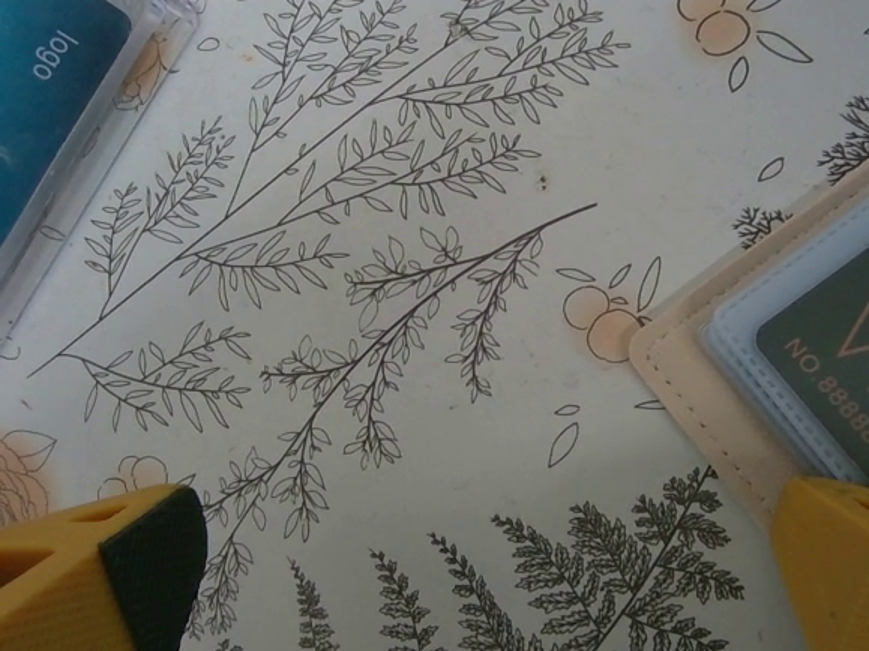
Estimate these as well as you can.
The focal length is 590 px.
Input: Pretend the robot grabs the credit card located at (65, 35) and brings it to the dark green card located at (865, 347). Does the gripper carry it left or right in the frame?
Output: right
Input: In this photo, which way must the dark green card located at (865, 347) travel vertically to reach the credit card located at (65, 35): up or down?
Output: up
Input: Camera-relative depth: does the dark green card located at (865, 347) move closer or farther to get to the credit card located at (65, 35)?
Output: farther
